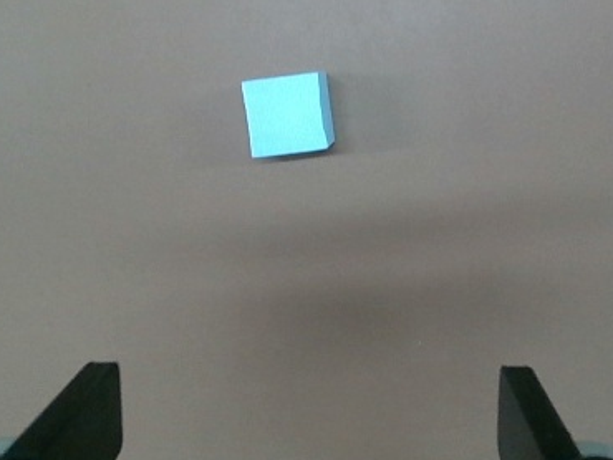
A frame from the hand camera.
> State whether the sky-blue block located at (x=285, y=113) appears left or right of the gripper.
For the sky-blue block located at (x=285, y=113), it's left.
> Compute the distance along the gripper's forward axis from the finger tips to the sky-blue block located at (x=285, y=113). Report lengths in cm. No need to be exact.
34 cm ahead.
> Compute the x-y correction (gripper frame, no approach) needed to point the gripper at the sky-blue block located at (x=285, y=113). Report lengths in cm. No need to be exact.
Move 4 cm left and 5 cm up.
